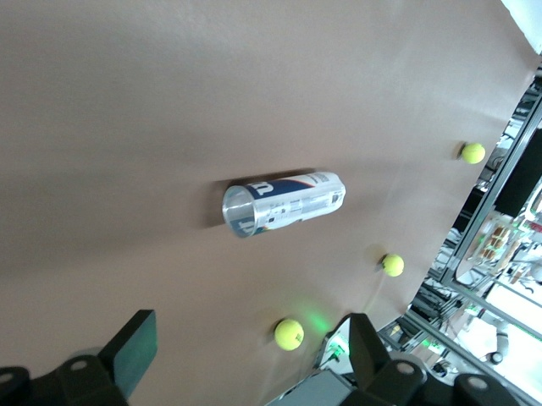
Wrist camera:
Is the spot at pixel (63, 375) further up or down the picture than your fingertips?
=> In the picture, the spot at pixel (63, 375) appears further down.
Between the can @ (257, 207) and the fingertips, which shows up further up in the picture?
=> In the picture, the can @ (257, 207) appears further up.
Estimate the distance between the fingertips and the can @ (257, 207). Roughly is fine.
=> 28 cm, roughly.
